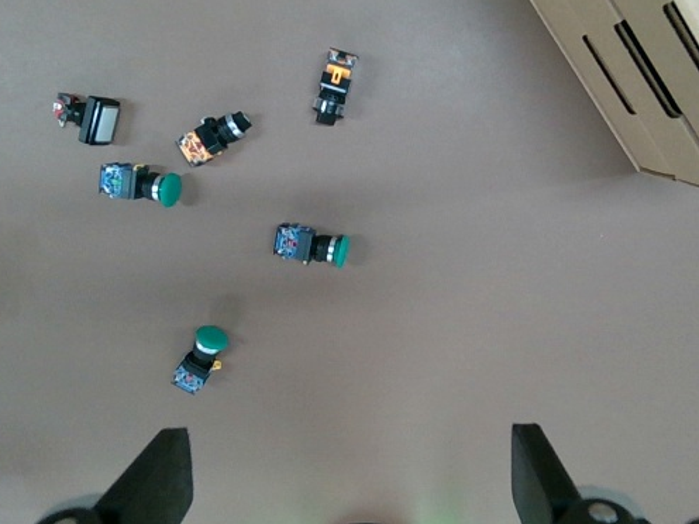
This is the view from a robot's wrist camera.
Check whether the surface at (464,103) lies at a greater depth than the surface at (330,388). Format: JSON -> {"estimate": false}
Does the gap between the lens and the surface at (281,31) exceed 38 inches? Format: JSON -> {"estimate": false}
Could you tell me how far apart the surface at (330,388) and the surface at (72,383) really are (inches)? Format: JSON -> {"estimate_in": 12.6}
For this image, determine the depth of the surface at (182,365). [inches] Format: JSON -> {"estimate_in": 26.1}
